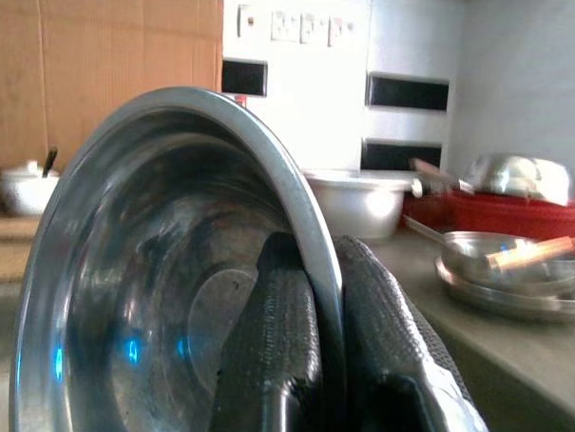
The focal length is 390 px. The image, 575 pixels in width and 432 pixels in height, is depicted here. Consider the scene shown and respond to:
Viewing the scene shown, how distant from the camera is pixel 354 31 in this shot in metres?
1.08

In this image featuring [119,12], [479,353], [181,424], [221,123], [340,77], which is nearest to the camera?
[221,123]

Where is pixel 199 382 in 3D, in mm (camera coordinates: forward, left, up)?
(151, 35, -65)

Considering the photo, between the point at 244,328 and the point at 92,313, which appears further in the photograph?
the point at 92,313

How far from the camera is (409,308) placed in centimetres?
6.6

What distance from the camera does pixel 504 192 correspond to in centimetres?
73.3

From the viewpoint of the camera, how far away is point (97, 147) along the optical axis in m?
0.14

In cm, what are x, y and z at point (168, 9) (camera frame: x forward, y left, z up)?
(93.8, 29.2, 50.6)

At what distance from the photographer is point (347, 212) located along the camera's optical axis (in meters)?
0.75

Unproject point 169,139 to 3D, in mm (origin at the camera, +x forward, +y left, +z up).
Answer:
(133, 41, 27)

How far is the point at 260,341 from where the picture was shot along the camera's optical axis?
59 mm

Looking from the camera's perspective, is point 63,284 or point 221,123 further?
point 63,284

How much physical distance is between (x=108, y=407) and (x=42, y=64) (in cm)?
98.7

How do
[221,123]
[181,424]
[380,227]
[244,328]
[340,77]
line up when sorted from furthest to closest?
[340,77], [380,227], [181,424], [221,123], [244,328]

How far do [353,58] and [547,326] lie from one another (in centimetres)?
87.8

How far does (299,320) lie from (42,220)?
0.442 ft

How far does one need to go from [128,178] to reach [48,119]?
0.94m

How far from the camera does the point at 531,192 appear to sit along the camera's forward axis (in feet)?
2.36

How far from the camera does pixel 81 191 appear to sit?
149mm

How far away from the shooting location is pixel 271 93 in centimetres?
105.7

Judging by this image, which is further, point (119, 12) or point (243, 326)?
point (119, 12)

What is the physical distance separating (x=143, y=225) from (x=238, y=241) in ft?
0.14

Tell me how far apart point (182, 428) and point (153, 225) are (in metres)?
0.08
